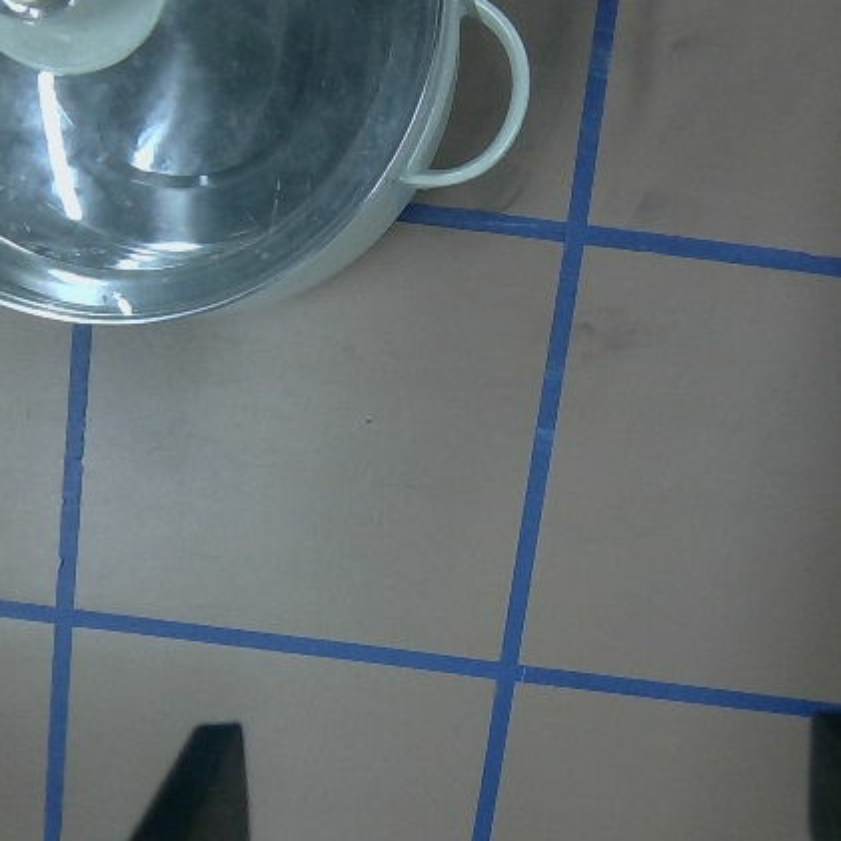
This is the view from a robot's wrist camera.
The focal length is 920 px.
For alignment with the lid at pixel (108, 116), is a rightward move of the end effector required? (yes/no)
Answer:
no
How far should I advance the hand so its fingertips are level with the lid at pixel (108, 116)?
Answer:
approx. 22.6 cm
